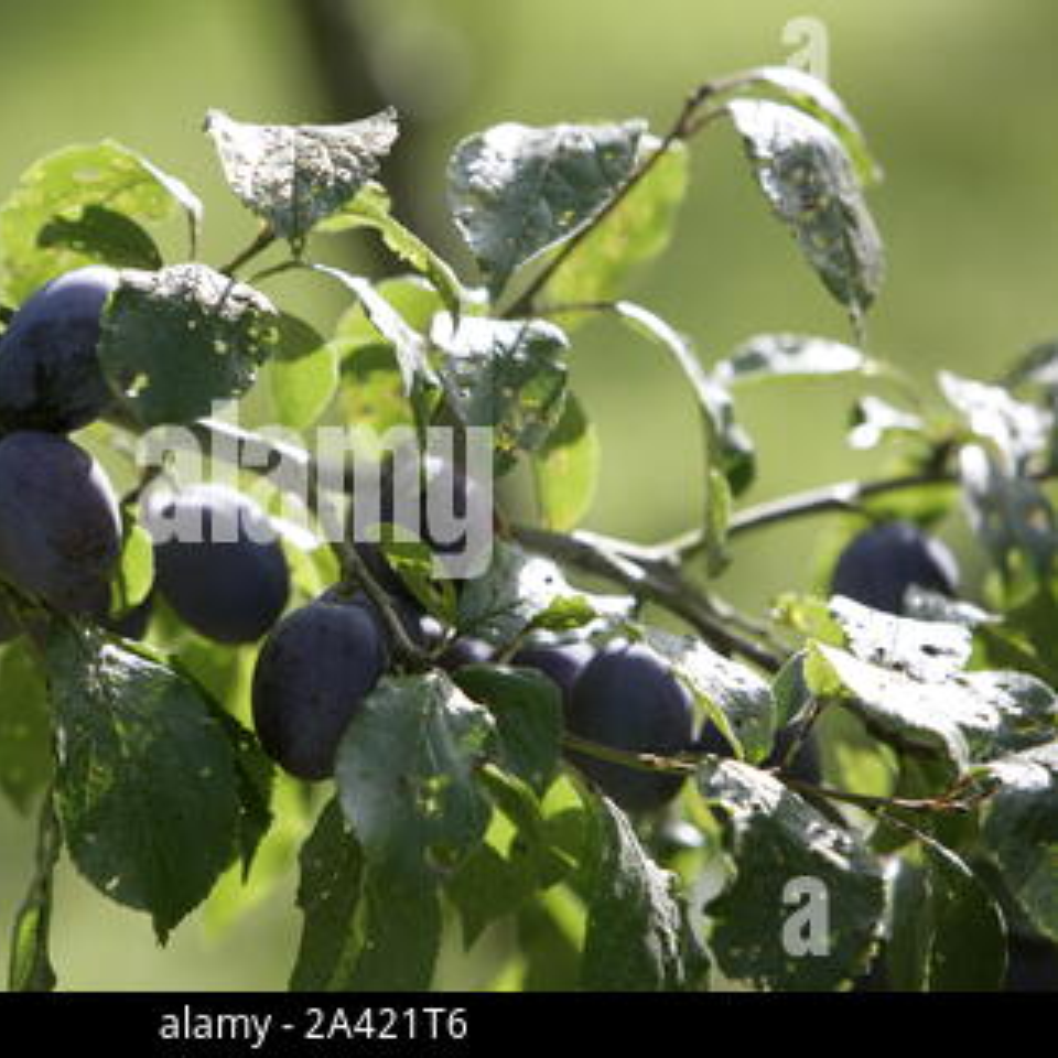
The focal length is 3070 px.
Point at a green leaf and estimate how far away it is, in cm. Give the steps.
Pixel: (140, 778)
Endpoints: (87, 629), (186, 914)
Apparent size = √((186 − 87)² + (914 − 629)²) = 302 px
Real size ≈ 5.8 cm
Depth = focal length × real size ÷ apparent size = 3070 × 5.8 ÷ 302 = 59.0 cm
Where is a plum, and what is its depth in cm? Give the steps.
Pixel: (47, 517)
Endpoints: (8, 434), (94, 610)
Apparent size = √((94 − 8)² + (610 − 434)²) = 196 px
Real size ≈ 3.7 cm
Depth = focal length × real size ÷ apparent size = 3070 × 3.7 ÷ 196 = 58.0 cm
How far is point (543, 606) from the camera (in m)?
0.60
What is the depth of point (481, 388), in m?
0.58
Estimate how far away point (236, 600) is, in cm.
65.9
